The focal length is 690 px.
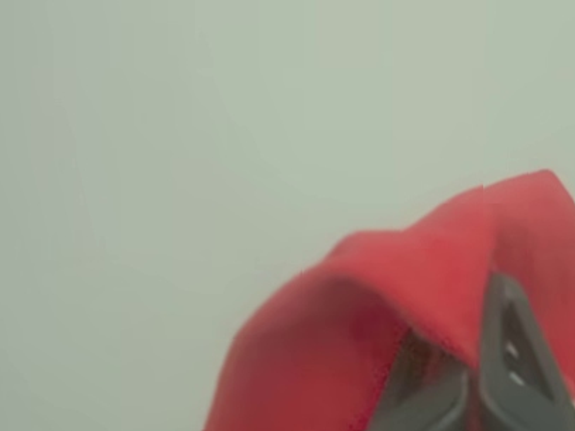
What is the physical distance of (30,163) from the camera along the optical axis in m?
0.576

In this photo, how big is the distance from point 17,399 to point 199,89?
28.1 centimetres

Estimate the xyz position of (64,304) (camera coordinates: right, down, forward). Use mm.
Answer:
(-167, 70, 599)

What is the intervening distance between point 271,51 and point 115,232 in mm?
202

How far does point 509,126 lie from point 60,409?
522mm

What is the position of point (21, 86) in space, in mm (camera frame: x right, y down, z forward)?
(-184, -92, 567)

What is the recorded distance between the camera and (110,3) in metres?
0.583

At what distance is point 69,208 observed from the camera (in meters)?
0.592

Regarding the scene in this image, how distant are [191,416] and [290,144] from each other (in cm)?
26.0

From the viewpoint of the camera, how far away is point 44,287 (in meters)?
0.592

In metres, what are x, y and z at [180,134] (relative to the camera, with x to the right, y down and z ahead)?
(-0.083, -0.066, 0.619)

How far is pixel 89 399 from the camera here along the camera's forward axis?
617mm

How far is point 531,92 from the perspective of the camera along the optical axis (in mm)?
771

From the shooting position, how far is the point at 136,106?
1.971 feet

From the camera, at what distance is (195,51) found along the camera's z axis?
2.014 feet

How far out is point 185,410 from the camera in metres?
0.653
